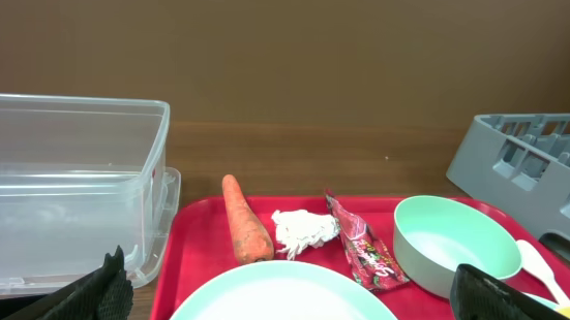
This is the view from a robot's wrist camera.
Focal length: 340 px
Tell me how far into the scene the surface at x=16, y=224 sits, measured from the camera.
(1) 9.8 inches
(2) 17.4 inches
1
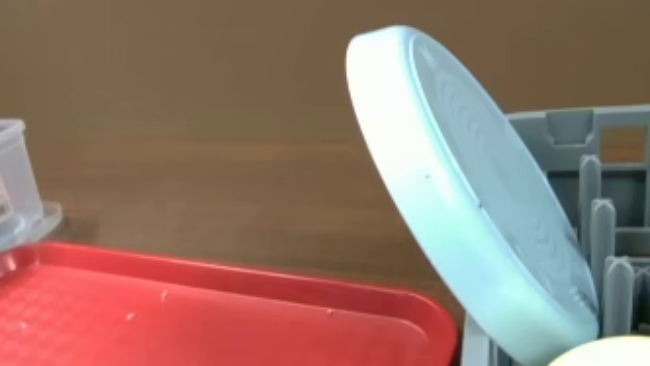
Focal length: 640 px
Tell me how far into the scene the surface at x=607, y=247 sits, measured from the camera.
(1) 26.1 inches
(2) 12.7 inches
2
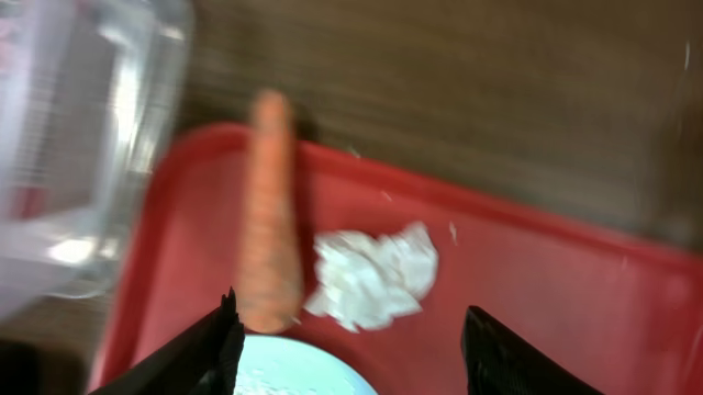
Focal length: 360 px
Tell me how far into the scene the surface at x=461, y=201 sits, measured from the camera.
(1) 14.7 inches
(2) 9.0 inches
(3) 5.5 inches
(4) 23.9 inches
2
